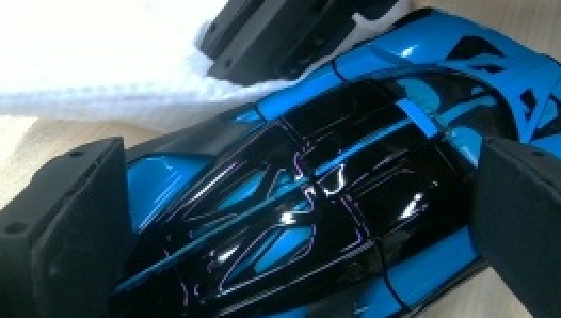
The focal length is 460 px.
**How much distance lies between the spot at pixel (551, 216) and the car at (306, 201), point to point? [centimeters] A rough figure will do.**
4 cm

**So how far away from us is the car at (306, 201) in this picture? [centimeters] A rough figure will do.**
10 cm

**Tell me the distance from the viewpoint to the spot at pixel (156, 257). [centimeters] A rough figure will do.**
9 cm

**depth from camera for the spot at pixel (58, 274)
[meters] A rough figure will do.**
0.06 m

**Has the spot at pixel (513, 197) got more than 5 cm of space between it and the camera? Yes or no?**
yes

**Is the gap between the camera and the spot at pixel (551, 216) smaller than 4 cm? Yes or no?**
no

